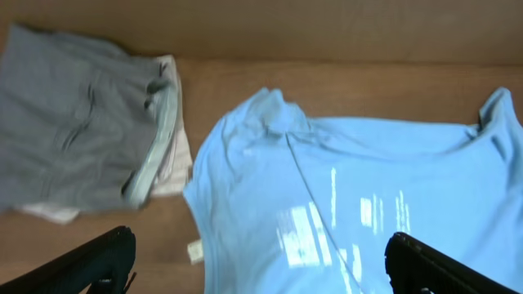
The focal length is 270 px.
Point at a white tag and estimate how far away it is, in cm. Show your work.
Position in the image: (194, 247)
Endpoints: (193, 242), (199, 261)
Apparent span = sqrt((199 - 193)^2 + (261 - 242)^2) = 20 px
Real span: about 3.2 cm
Distance from the camera = focal length * real span / apparent span = 270 * 3.2 / 20 = 43.2 cm
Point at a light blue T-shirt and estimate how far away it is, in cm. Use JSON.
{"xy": [307, 187], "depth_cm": 46.6}
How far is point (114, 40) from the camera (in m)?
0.454
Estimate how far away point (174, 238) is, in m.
0.430
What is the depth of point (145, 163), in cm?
39.6
